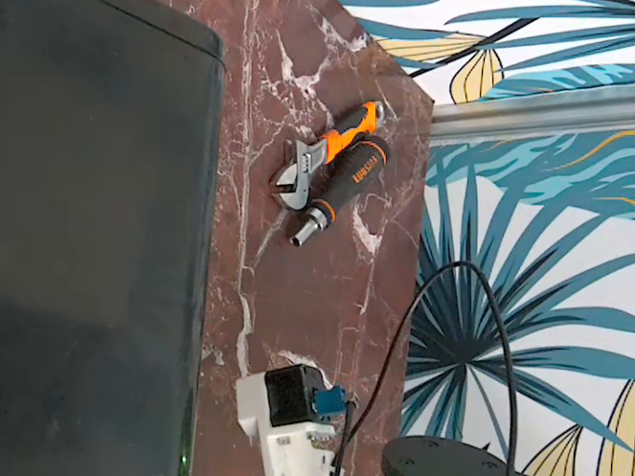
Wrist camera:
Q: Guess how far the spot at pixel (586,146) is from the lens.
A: about 80.9 centimeters
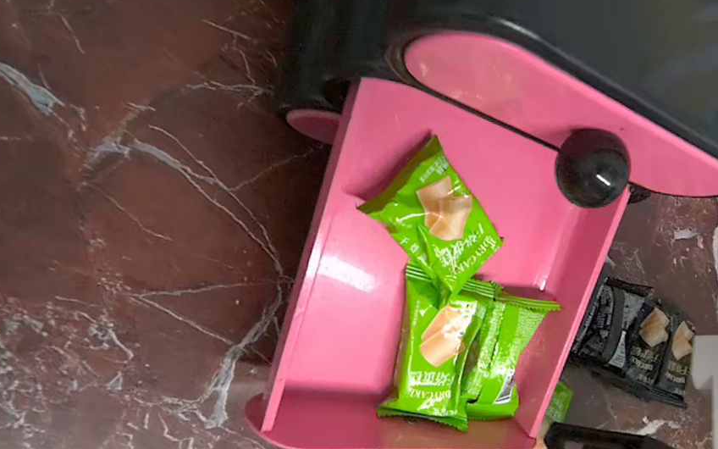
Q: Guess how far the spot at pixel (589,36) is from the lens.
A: about 18.3 centimeters
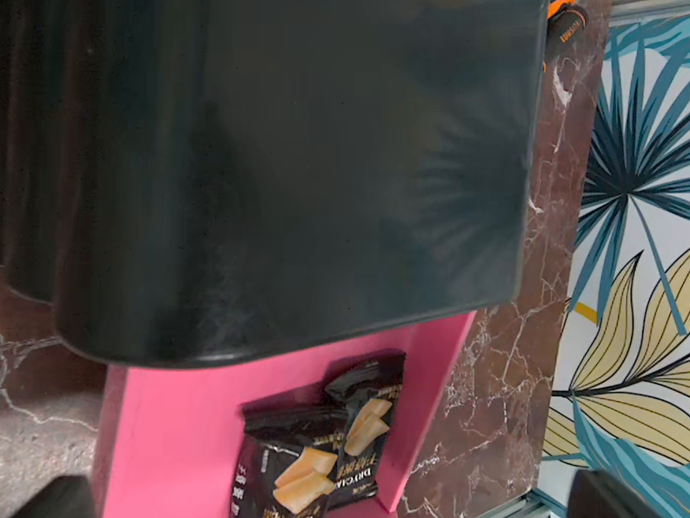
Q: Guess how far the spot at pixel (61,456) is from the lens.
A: about 27.7 centimeters
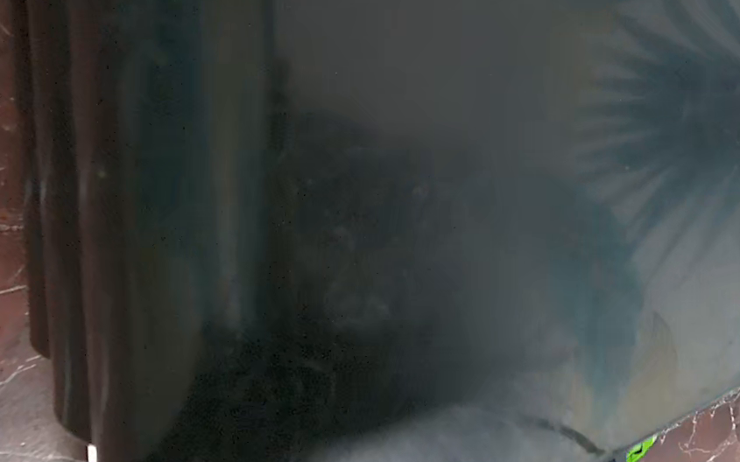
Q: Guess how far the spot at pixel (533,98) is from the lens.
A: about 12.2 centimeters
